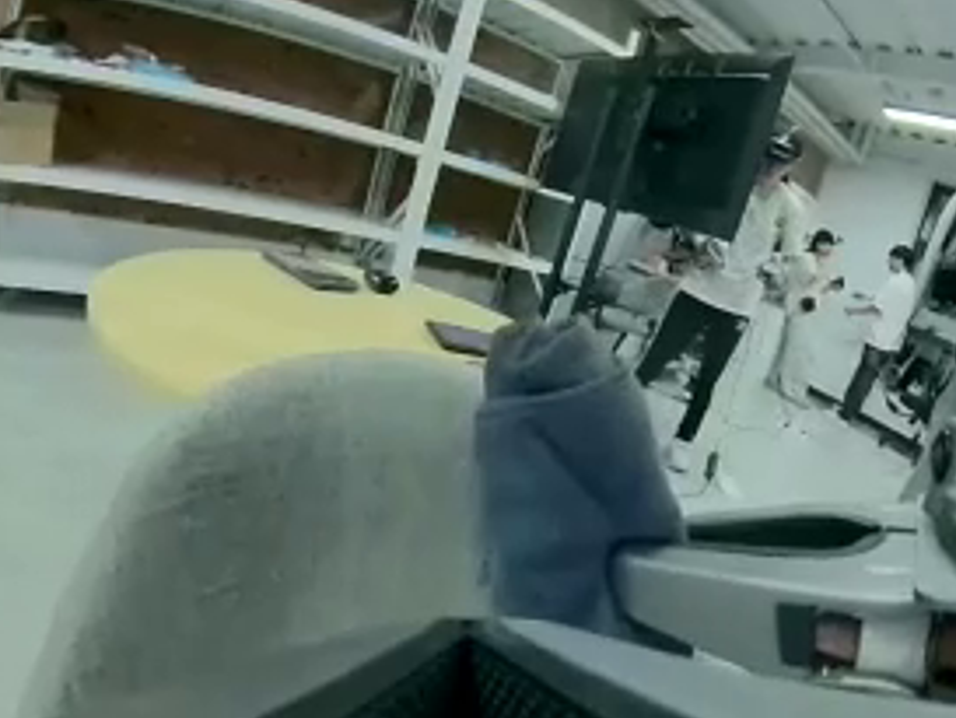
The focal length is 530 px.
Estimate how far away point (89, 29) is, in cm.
191.1
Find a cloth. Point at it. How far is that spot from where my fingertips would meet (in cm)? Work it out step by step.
Where the fingertips would meet: pixel (493, 601), depth ≈ 11.0 cm
Cloth: pixel (562, 474), depth ≈ 16.9 cm
Ahead = object depth - fingertip depth = 16.9 - 11.0 = 5.9 cm
Right of the fingertips ≈ 2.6 cm
Down from the fingertips ≈ -1.6 cm
Straight-line distance = √(ahead² + right² + down²) = √(5.9² + 2.6² + (-1.6)²) = 6.6 cm
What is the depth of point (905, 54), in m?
2.67
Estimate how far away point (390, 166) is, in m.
2.80
